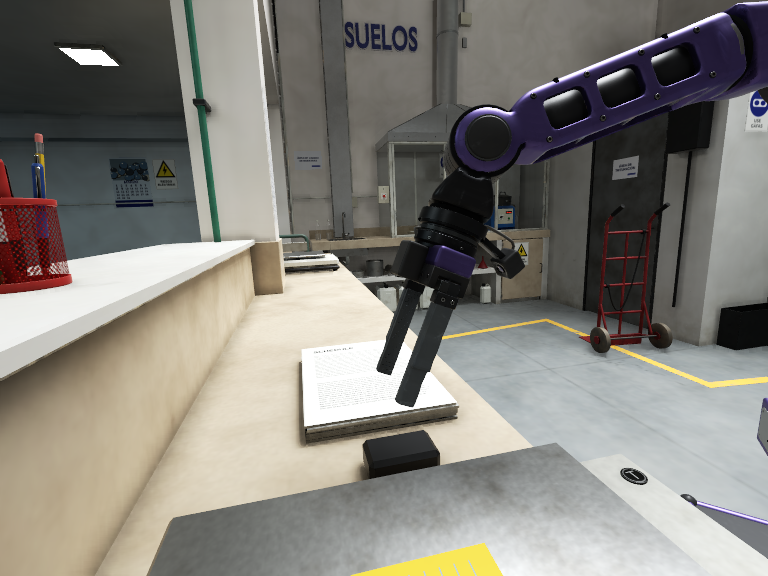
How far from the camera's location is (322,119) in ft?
15.54

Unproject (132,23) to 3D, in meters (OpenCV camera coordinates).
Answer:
(-1.547, -1.627, 2.261)

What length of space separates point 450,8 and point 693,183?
136.29 inches

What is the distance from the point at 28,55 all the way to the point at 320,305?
3188mm

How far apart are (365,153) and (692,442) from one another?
4.40 m

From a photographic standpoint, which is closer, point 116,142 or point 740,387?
point 740,387

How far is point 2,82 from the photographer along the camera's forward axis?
3.06m

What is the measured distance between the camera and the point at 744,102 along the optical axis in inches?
112.08

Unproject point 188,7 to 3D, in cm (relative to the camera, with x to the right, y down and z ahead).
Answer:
(-63.0, -90.4, 118.5)

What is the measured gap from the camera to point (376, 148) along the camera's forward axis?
4882 mm

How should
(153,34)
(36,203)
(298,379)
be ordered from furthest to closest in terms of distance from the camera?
(153,34)
(298,379)
(36,203)

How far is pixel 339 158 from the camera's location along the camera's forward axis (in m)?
4.75

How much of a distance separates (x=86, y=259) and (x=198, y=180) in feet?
2.12

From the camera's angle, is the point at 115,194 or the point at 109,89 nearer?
the point at 109,89

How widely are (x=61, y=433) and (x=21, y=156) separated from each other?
561.2 cm

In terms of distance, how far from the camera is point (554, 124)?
1.122 feet

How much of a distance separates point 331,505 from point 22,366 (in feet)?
0.68

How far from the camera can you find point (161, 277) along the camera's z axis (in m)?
0.46

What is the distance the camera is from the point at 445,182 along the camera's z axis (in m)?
0.34

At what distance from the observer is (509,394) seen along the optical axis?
8.131ft

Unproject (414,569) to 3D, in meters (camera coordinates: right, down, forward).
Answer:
(0.016, 0.148, 0.194)

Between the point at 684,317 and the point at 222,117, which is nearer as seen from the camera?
the point at 222,117

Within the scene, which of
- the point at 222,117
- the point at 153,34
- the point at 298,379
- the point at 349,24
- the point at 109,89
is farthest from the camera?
the point at 349,24
